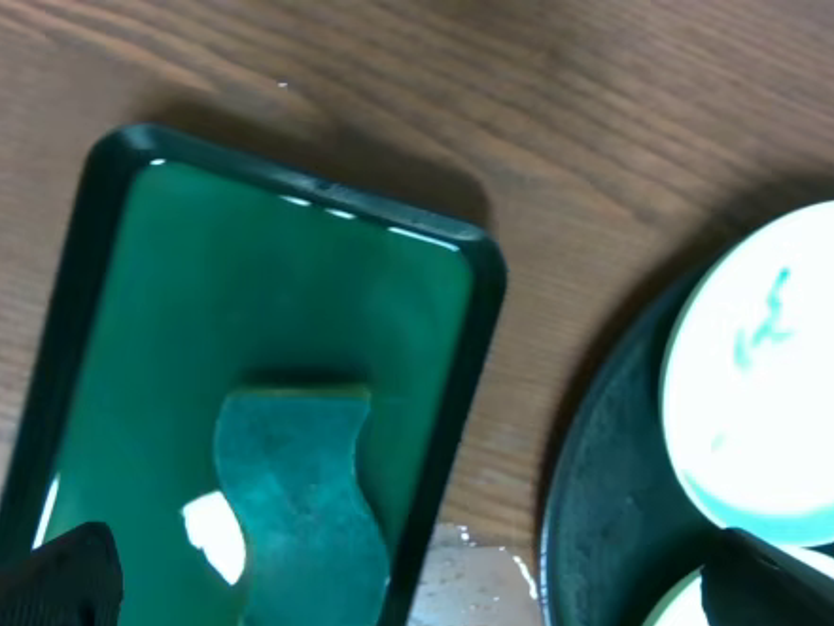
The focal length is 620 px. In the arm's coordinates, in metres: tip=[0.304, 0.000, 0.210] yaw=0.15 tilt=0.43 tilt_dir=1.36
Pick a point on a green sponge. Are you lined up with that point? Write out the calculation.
Green sponge: pixel (288, 428)
Going straight down, the gripper lands at: (344, 387)
Gap right in the image ≈ -0.026 m
Gap up in the image ≈ -0.017 m
Image right, in the arm's axes = (cos(yaw), sin(yaw)) = (cos(0.15), sin(0.15)) = (0.989, 0.149)
Image up, in the arm's axes = (-sin(yaw), cos(yaw)) = (-0.149, 0.989)
Move = gap right × image right + gap up × image up = -0.026 × (0.989, 0.149) + (-0.017) × (-0.149, 0.989) = (-0.023, -0.021) m
New position = tip + move = (0.304, 0.000) + (-0.023, -0.021) = (0.281, -0.021) m
Distance to move = √((-0.023)² + (-0.021)²) = 0.031 m
Lined up (within 0.02 m)? 0.031 ≥ 0.02, so no
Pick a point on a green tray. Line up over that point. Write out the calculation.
Green tray: pixel (250, 275)
Going straight down, the gripper lands at: (344, 387)
Gap right in the image ≈ -0.045 m
Gap up in the image ≈ 0.053 m
Image right, in the arm's axes = (cos(yaw), sin(yaw)) = (cos(0.15), sin(0.15)) = (0.989, 0.149)
Image up, in the arm's axes = (-sin(yaw), cos(yaw)) = (-0.149, 0.989)
Move = gap right × image right + gap up × image up = -0.045 × (0.989, 0.149) + 0.053 × (-0.149, 0.989) = (-0.052, 0.046) m
New position = tip + move = (0.304, 0.000) + (-0.052, 0.046) = (0.252, 0.046) m
Distance to move = √((-0.052)² + 0.046²) = 0.069 m
Lined up to begin with (within 0.02 m)? 0.069 ≥ 0.02, so no
